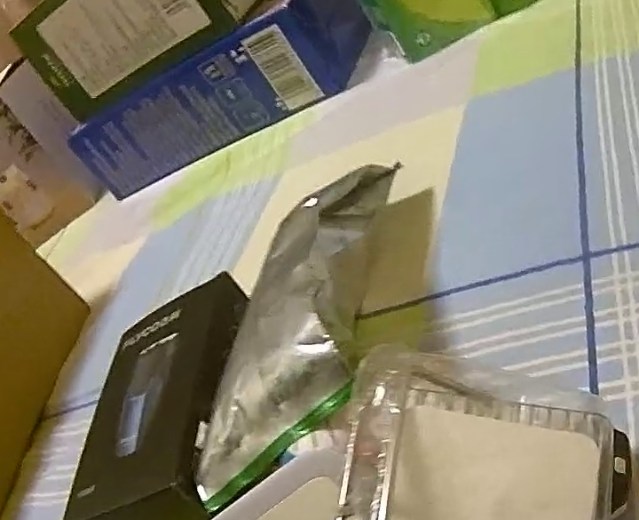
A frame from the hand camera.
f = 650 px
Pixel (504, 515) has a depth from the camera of 12.7 centimeters.
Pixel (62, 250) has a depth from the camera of 69.0 centimeters.
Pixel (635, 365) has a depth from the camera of 21.2 centimeters.
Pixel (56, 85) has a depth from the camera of 59.2 centimeters.
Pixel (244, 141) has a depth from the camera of 57.6 centimeters.
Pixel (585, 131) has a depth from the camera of 32.9 centimeters.
